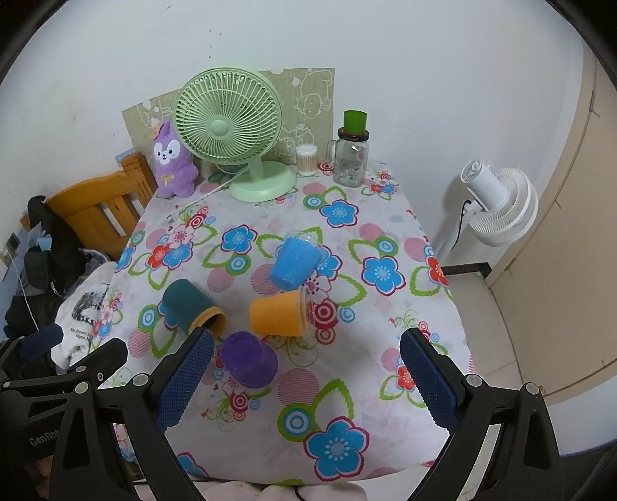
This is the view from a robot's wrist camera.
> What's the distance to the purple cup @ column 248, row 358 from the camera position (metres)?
0.254
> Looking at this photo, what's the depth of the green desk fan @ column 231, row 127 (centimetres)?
35.8
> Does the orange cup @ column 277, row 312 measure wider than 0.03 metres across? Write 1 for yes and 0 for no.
1
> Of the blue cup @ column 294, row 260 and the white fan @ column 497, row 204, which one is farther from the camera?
white fan
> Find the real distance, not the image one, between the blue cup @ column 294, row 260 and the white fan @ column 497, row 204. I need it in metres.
0.663
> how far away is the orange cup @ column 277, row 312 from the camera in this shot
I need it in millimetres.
309
